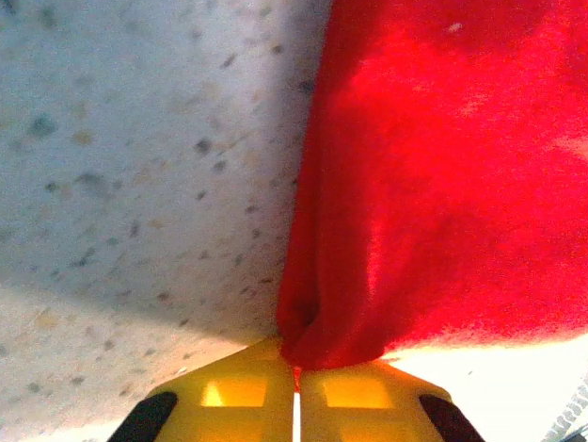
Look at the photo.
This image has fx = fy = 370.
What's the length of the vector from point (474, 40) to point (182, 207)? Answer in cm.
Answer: 6.2cm
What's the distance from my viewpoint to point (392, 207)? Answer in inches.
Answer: 3.0in
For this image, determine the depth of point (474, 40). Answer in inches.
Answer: 2.7in
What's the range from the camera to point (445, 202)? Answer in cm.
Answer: 8.5cm
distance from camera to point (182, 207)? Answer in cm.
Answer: 6.2cm
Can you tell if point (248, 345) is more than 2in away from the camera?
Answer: Yes
